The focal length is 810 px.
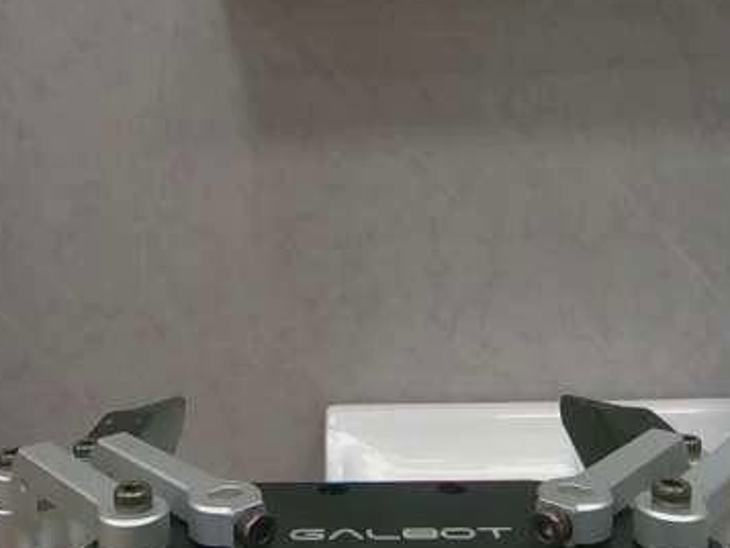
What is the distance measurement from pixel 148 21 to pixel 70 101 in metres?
0.096

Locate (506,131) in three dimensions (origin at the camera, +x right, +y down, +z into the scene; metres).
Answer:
(0.119, -0.121, 0.681)

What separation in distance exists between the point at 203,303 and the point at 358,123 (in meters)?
0.209

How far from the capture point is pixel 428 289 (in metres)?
0.712

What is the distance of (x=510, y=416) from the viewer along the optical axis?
724 millimetres

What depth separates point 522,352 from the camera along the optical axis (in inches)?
28.69

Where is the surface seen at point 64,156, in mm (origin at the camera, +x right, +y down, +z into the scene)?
(-259, -102, 680)

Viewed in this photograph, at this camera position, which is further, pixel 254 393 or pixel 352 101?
pixel 254 393

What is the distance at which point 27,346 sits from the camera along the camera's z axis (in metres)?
0.719

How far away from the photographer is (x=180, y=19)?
0.654 metres

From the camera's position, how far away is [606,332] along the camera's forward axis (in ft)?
2.384

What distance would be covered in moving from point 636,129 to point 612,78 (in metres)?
0.049

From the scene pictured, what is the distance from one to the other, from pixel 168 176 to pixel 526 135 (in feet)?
1.009

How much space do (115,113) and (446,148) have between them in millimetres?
283

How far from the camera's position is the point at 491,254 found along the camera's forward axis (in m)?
0.707

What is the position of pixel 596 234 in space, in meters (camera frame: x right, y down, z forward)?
(0.199, -0.035, 0.705)

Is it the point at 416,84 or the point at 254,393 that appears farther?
the point at 254,393

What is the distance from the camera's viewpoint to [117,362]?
2.376 ft

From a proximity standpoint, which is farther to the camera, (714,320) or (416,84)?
(714,320)

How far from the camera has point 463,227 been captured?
2.297ft

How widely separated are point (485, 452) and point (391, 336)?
0.422 ft
